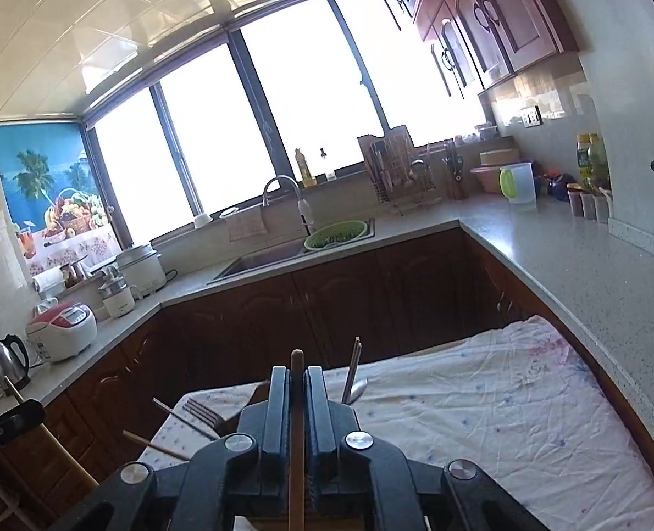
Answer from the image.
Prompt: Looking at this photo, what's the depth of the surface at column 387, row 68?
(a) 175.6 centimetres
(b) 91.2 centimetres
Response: a

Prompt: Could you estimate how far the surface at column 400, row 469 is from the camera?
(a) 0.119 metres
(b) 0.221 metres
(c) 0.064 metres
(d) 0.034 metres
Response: c

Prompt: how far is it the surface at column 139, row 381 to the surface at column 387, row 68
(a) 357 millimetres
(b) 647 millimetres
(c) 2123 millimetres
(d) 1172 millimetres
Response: c

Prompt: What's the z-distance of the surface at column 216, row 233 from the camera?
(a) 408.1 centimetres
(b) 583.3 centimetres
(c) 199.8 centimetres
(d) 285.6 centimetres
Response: c

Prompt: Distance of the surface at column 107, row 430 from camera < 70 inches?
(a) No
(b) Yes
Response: b

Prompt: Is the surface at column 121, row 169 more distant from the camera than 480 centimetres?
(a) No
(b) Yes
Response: a

